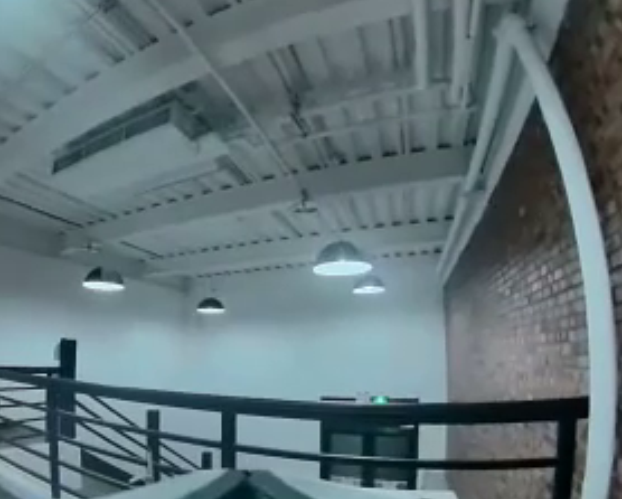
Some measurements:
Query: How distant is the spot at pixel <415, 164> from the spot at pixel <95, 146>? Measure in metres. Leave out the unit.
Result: 2.76
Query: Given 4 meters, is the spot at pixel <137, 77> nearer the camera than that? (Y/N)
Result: Y
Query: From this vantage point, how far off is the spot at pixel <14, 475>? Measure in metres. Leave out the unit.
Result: 1.71
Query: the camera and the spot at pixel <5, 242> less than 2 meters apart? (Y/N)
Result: N
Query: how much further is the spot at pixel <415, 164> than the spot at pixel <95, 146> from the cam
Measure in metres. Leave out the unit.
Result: 0.85
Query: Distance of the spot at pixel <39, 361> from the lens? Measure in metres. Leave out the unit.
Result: 3.72
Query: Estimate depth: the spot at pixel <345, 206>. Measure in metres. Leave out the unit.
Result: 4.46
